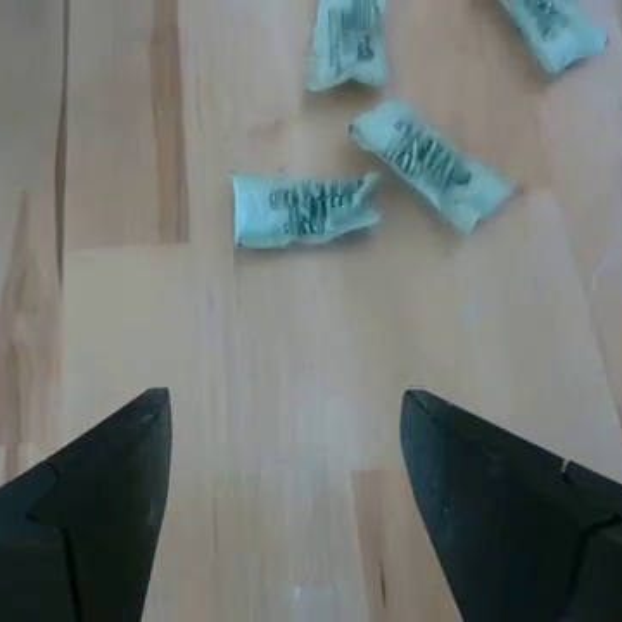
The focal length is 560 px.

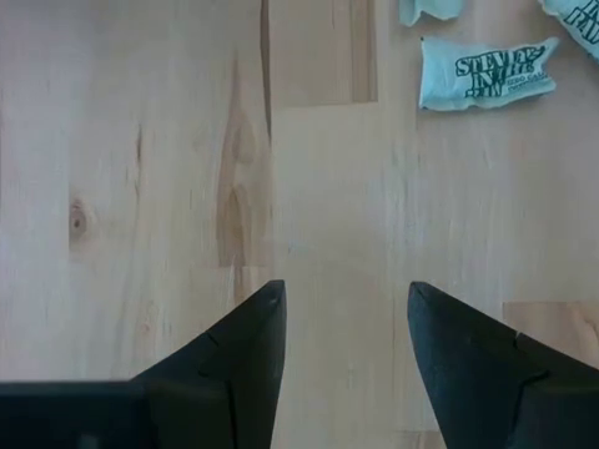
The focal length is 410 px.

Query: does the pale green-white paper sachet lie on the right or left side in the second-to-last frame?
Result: Right.
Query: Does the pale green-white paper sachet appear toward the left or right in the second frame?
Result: Right.
